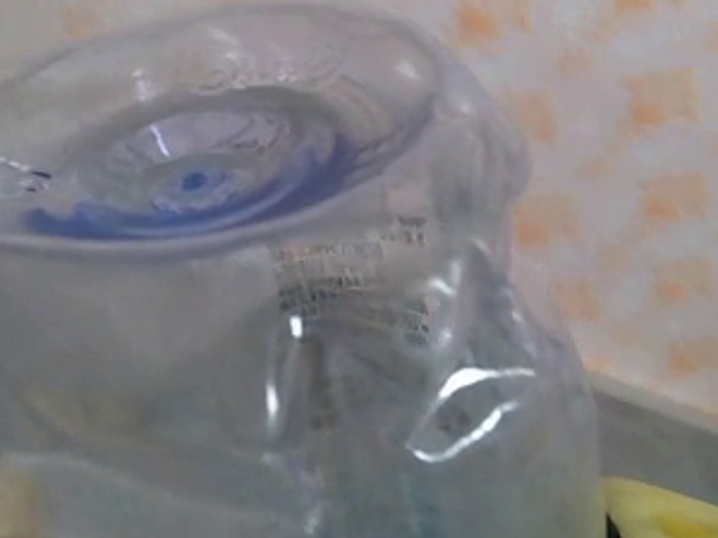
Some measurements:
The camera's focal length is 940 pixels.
- depth at the spot at (652, 223): 72 cm
- range the spot at (697, 443) to the spot at (594, 233): 22 cm
- the spot at (697, 443) z-depth: 81 cm
- real distance the spot at (656, 10) to the spot at (637, 163): 12 cm
- the spot at (245, 8)/the spot at (594, 233) closer to camera: the spot at (245, 8)
- nearer to lens (the spot at (656, 10) / the spot at (637, 163)): the spot at (656, 10)
- the spot at (652, 223) / the spot at (690, 154) distance: 7 cm
